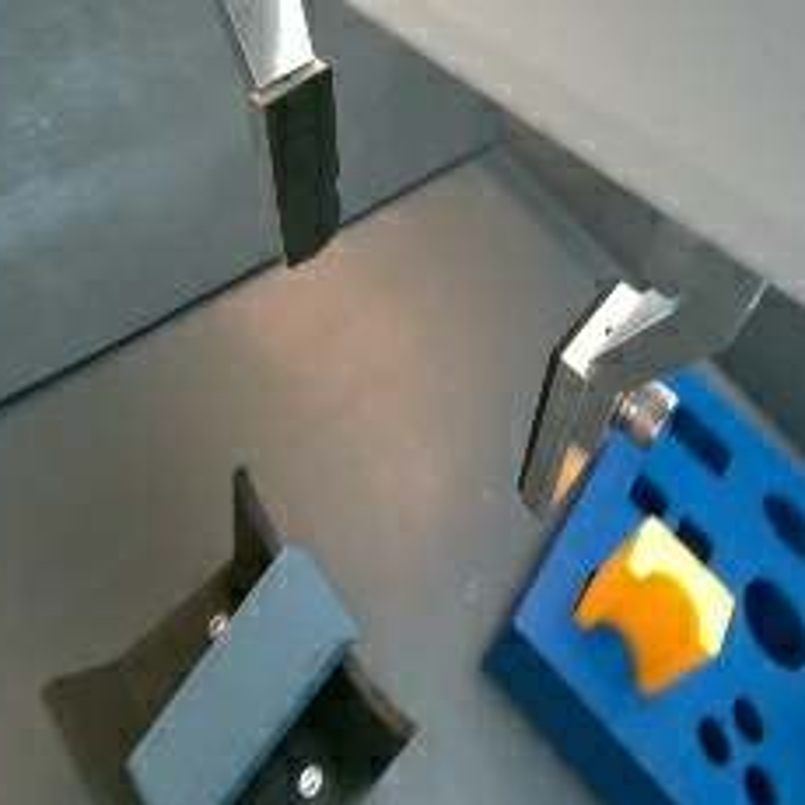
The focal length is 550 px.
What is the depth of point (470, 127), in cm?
54.7
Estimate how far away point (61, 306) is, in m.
0.334
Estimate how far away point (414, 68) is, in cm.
49.6
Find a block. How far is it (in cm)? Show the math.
Pixel: (292, 631)
Edges: (194, 672), (281, 738)
Size in pixels = √((281 - 194)² + (738 - 672)²) = 109 px
Real size ≈ 4.3 cm
Depth = focal length · real size / size in pixels = 550 · 4.3 / 109 = 21.7 cm
